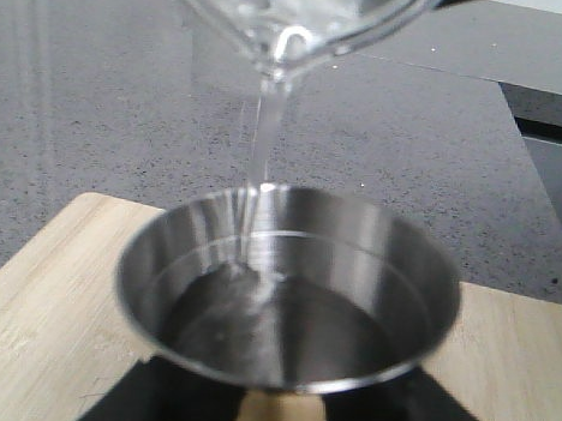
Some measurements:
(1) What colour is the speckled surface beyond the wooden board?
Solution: The speckled surface is dark grey.
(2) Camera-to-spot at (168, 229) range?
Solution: That's 10.9 cm.
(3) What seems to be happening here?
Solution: Pouring a clear liquid into a metal cup.
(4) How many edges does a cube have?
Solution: Twelve.
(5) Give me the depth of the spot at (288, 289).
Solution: Approximately 11.2 cm.
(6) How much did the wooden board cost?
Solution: The photo can't tell me that.
